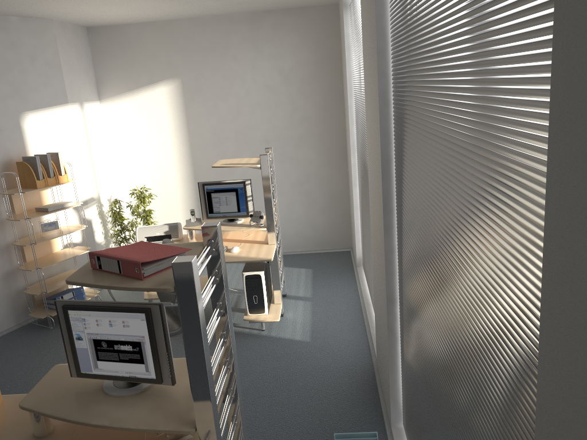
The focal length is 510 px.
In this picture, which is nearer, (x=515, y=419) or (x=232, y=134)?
(x=515, y=419)

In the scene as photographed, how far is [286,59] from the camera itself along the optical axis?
604 centimetres

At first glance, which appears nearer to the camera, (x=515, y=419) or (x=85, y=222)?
(x=515, y=419)

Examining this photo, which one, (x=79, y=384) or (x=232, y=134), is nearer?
(x=79, y=384)

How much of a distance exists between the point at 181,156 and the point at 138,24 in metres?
1.61

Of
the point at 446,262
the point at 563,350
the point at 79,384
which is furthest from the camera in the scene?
the point at 79,384

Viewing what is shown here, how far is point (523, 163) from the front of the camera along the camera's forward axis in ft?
3.19

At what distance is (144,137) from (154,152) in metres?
0.22

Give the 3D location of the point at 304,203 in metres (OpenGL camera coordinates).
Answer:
(0.14, 0.21, -6.48)

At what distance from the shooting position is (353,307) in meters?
4.94

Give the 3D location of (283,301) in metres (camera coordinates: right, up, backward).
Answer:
(-0.10, -0.84, -5.20)

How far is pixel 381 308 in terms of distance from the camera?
3244 mm

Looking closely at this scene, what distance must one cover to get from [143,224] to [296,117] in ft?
7.44

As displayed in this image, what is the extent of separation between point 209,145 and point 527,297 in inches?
223

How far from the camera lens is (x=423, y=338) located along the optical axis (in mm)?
2176

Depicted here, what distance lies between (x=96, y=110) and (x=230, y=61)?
1734 mm

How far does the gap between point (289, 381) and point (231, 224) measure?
1688 millimetres

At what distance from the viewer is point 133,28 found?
603cm

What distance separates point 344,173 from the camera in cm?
636

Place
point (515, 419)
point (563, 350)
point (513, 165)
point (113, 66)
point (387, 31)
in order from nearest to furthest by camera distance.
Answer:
point (563, 350) < point (513, 165) < point (515, 419) < point (387, 31) < point (113, 66)

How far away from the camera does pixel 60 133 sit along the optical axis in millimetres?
5429

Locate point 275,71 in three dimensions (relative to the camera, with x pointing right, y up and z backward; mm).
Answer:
(-216, 1772, -6079)

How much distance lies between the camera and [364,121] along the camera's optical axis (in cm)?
427
